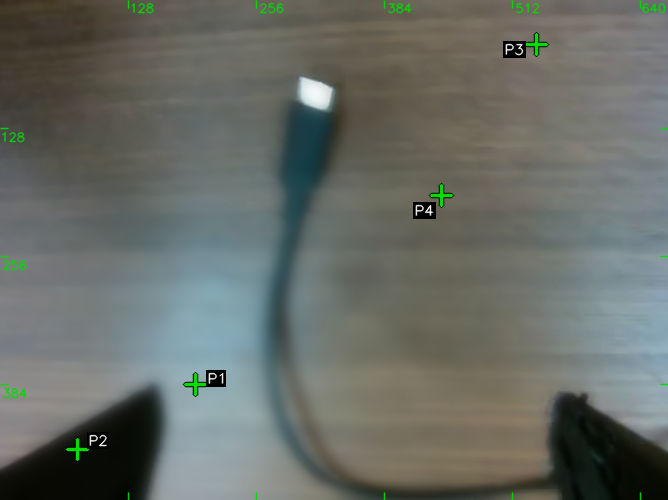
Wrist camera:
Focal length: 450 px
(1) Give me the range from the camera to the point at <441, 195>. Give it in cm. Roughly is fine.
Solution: 13 cm
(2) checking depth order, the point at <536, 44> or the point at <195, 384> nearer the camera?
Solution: The point at <536, 44>
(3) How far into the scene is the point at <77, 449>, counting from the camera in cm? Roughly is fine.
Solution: 7 cm
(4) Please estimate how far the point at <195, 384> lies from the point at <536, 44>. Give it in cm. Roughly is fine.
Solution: 16 cm
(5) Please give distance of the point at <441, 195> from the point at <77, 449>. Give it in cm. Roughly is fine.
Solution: 10 cm
